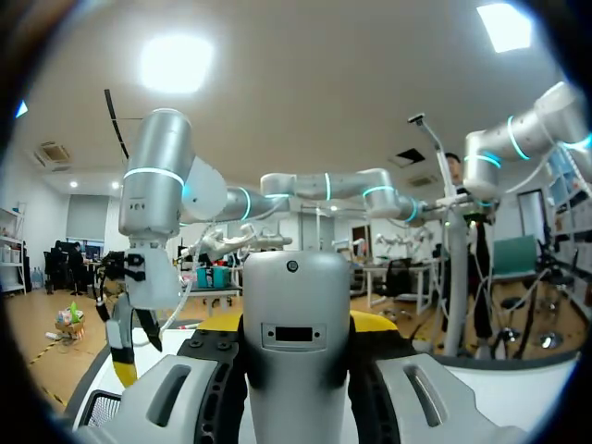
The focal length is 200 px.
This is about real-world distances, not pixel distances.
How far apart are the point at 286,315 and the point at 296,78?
6.809 ft

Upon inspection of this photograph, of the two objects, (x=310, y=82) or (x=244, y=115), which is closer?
(x=310, y=82)

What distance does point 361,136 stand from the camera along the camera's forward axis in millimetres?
2482

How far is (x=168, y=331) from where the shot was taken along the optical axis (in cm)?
43.1

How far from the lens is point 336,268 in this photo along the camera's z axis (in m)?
0.080

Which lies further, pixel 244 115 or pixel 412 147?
pixel 412 147

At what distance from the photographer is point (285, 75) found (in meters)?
1.458

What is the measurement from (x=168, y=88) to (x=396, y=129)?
2838 millimetres

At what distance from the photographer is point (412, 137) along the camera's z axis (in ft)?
7.641

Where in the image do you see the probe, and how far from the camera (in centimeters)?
[296, 325], 7.0 centimeters

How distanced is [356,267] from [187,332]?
13.994ft

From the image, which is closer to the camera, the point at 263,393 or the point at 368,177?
the point at 263,393

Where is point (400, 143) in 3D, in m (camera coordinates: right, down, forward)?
(1.553, -1.322, 2.550)

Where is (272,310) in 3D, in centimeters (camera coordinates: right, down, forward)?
(-1.1, 3.1, 7.0)

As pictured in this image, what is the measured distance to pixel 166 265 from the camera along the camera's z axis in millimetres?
206

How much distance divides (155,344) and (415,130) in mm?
3108

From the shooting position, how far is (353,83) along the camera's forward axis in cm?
153.4

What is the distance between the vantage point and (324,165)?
3429mm
